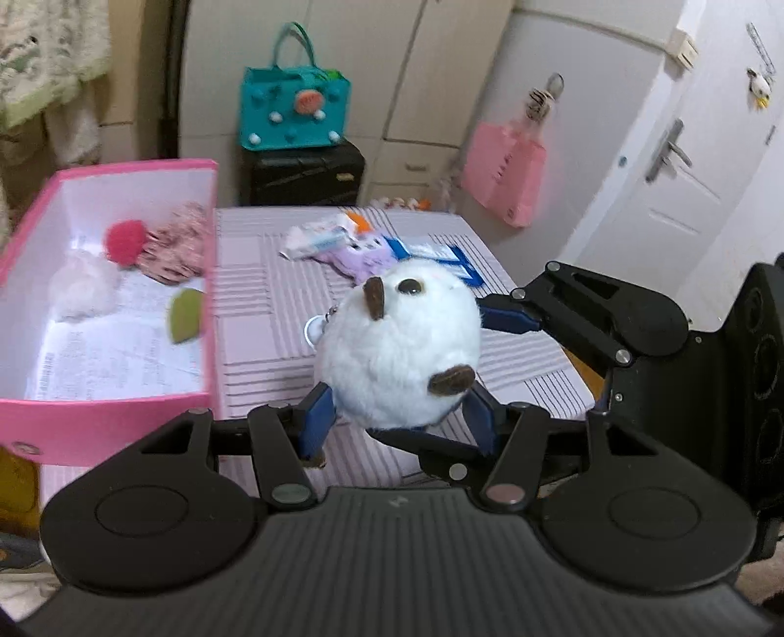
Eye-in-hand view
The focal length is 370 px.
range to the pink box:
15.4 centimetres.
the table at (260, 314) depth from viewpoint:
36.0 centimetres.
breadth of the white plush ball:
7.2 centimetres.
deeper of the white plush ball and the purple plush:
The purple plush.
